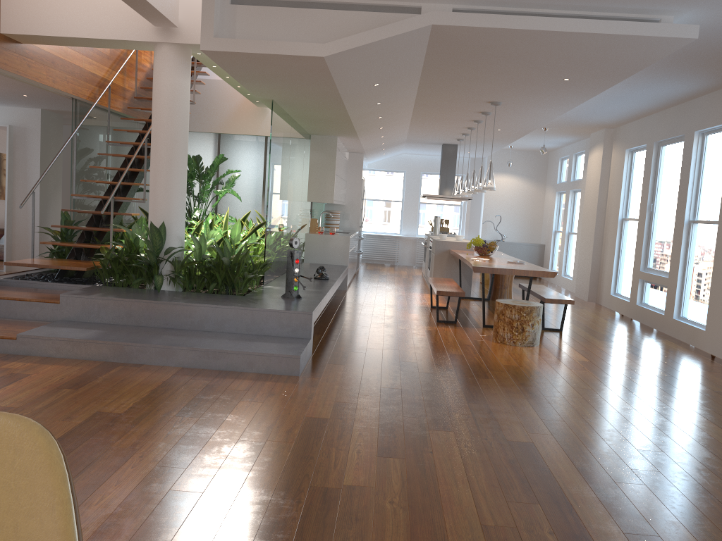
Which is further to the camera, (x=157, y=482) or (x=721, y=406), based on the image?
(x=721, y=406)

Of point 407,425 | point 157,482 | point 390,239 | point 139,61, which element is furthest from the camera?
point 390,239

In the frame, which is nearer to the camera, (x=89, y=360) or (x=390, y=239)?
(x=89, y=360)

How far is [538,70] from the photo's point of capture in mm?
5422

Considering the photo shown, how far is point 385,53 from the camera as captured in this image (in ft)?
15.6

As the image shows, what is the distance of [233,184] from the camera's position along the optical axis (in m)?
9.19

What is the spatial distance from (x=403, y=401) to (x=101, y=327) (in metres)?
2.54

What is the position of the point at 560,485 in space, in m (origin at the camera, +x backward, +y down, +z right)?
(-2.92, 1.01, 0.93)

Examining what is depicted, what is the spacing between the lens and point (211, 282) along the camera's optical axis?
5.77 metres

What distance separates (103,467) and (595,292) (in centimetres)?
858

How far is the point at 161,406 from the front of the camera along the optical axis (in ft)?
12.0

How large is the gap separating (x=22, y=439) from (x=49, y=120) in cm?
904

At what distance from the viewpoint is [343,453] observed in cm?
314

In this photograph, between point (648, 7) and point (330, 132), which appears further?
point (330, 132)

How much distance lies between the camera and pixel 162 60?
555cm

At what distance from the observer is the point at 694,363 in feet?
19.0

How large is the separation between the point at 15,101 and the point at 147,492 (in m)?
7.52

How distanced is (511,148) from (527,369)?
27.9ft

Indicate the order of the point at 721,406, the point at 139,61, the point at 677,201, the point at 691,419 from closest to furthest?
the point at 691,419 < the point at 721,406 < the point at 677,201 < the point at 139,61

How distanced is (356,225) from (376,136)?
2523 mm

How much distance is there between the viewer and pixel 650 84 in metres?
6.47

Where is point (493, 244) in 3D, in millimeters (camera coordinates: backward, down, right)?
(-8454, -348, 1787)

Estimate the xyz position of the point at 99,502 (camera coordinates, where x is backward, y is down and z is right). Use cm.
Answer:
(-248, 92, -104)
